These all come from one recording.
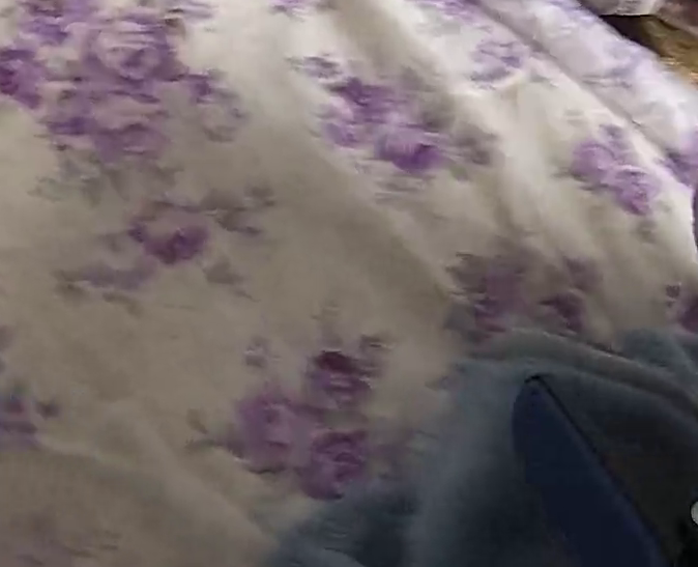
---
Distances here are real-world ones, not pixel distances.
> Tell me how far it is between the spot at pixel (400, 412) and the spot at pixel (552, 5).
18.6 cm
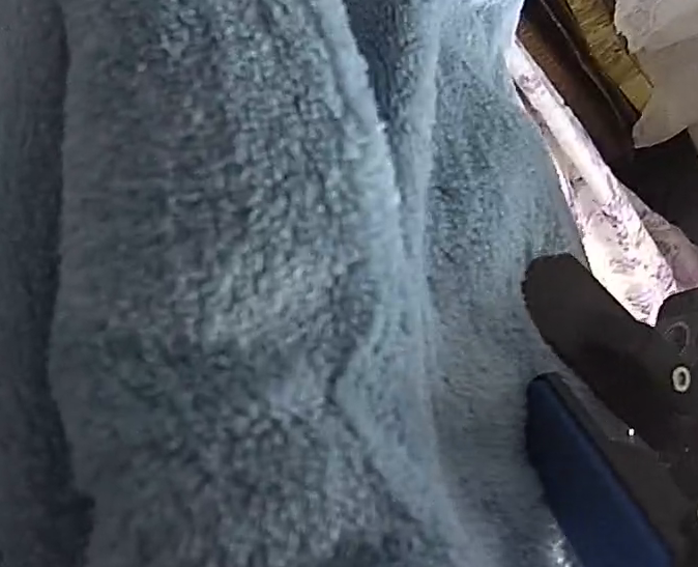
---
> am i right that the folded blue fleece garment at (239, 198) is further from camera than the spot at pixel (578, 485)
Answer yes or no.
no
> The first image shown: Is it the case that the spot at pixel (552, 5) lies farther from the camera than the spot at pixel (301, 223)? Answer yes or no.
yes
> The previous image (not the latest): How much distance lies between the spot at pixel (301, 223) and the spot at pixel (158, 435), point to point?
7.4 cm
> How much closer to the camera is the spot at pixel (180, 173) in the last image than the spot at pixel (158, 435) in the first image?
8.1 cm
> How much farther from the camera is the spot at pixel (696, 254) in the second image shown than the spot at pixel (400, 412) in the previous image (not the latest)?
60.0 cm
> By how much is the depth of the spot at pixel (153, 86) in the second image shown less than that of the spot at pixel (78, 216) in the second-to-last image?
8.7 cm
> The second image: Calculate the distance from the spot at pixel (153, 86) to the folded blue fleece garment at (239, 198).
1.5 cm
